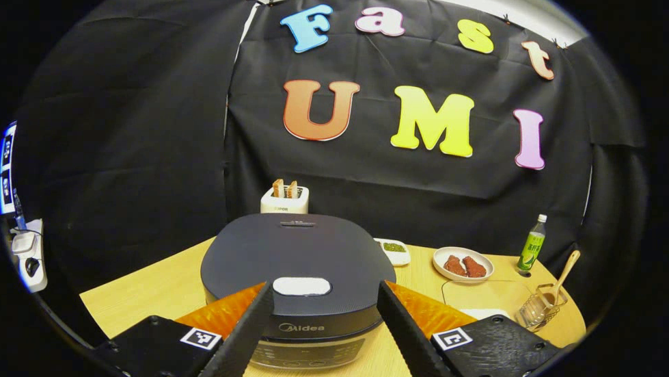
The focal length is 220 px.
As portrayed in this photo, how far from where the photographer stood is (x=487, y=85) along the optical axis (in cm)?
68.6

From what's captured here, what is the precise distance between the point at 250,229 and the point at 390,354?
0.309m

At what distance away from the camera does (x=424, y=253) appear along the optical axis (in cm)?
66.0

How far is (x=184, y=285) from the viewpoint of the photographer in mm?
315

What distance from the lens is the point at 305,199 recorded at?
2.050 ft

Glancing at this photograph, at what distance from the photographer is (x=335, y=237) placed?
285mm

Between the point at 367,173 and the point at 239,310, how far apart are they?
0.793 m

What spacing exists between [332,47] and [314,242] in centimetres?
95.5

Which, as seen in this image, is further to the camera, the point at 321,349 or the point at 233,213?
the point at 233,213

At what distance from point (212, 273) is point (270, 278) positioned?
6.0cm

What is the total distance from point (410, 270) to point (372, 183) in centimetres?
42.3

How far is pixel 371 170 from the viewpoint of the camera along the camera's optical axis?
2.797 ft

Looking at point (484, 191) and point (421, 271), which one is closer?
point (421, 271)

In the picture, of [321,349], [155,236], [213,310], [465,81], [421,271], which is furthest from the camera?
[465,81]

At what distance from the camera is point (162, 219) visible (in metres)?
0.660

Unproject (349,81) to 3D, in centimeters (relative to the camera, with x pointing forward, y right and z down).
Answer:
(80.9, 6.3, -51.1)

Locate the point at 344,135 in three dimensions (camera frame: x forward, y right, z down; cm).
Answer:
(84.7, 3.8, -23.9)

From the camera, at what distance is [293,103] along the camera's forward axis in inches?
33.29

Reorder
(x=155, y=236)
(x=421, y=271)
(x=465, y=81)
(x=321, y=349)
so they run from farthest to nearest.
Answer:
(x=465, y=81) → (x=155, y=236) → (x=421, y=271) → (x=321, y=349)

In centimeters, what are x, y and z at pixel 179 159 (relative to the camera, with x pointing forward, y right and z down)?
(69.4, -61.1, -13.3)

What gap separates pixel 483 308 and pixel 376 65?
3.404 feet

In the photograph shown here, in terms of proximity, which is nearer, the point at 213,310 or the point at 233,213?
the point at 213,310

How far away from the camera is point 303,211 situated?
59.1 centimetres
